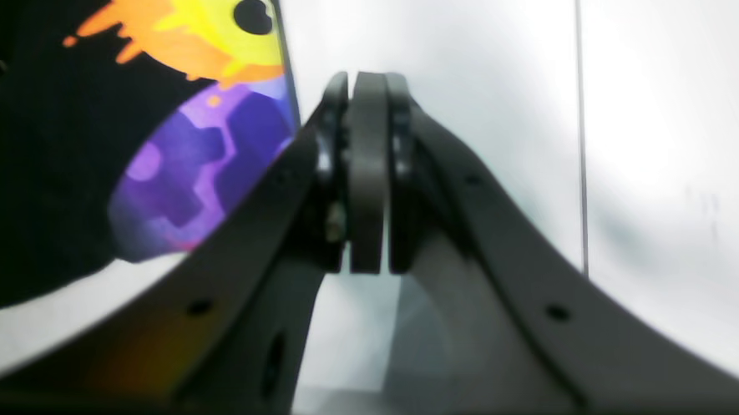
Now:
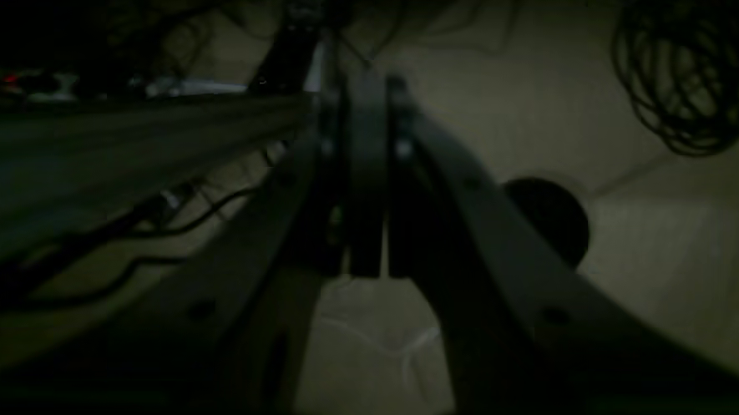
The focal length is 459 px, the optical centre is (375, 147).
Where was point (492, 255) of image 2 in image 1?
on the gripper
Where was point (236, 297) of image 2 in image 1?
on the gripper
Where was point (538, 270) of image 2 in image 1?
on the gripper
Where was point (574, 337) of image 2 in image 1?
on the gripper
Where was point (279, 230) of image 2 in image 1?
on the gripper
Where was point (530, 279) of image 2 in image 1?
on the gripper
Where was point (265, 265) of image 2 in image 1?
on the gripper
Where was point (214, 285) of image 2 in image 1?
on the gripper
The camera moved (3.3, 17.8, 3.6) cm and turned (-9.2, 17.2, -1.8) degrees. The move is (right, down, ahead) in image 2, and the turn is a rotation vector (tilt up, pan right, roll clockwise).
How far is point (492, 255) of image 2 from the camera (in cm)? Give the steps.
Match in image 1: it moves with the camera, so can't triangulate
Depth by eye ≈ 6.6 cm
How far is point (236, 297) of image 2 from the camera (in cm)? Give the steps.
Match in image 1: it moves with the camera, so can't triangulate
Depth by eye ≈ 6.0 cm
